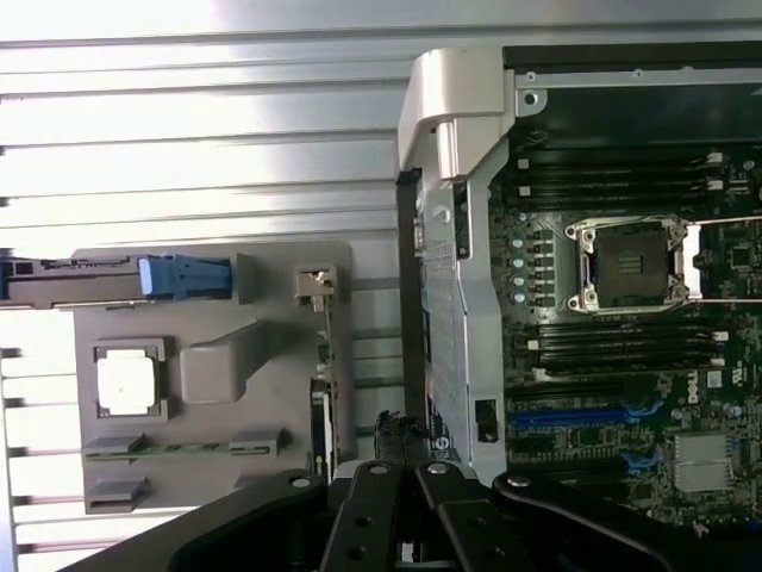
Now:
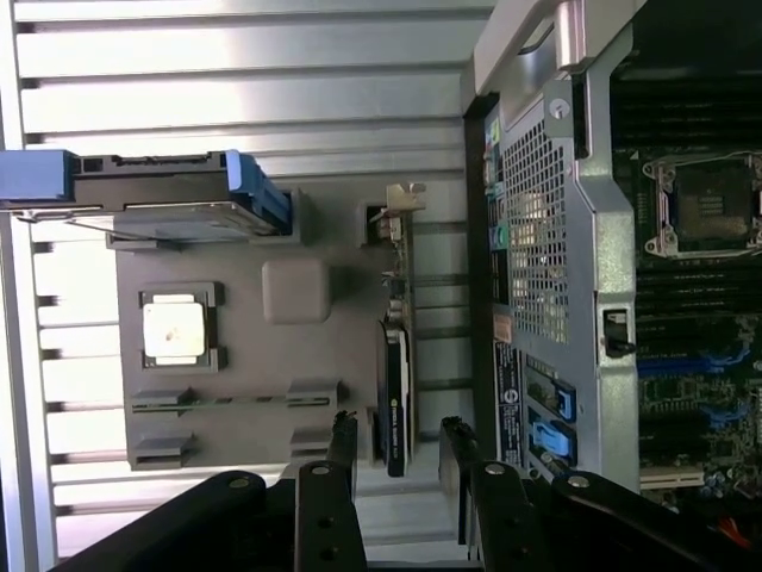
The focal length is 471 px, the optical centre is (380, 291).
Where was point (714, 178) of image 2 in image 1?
[633, 239]
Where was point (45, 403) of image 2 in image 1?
[8, 448]
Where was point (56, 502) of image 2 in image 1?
[18, 541]
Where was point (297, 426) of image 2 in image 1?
[241, 471]
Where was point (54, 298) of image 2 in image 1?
[17, 350]
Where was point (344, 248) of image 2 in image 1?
[283, 306]
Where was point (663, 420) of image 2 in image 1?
[584, 465]
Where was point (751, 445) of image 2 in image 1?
[669, 488]
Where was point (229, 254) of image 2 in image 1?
[178, 310]
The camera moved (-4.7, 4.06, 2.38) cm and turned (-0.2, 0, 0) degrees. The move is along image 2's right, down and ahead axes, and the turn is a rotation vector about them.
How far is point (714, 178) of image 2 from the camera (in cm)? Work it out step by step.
In image 1: (633, 239)
Lens distortion: small
Corrected for the turn = (633, 239) rotated by (0.2, 0, 0) degrees = (633, 237)
Disparity in x = 633 − 714 = -81 px
Pixels from centre = 633 − 380 = 253 px
Depth = (focal length × move right − pixels from centre × move ahead) / disparity = (471 × (-4.7) − 253 × 2.38) / (-81) = (-2213.7 − 602.14) / (-81) = -2815.84 / (-81) = 34.8 cm
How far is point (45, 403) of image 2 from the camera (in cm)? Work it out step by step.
In image 1: (8, 448)
Lens distortion: small
Corrected for the turn = (8, 448) rotated by (0.2, 0, 0) degrees = (8, 446)
Disparity in y = 446 − 403 = 43 px
Pixels from centre = 446 − 291 = 155 px
Depth = (focal length × move down − pixels from centre × move ahead) / disparity = (471 × 4.06 − 155 × 2.38) / 43 = (1912.26 − 368.9) / 43 = 1543.36 / 43 = 35.9 cm
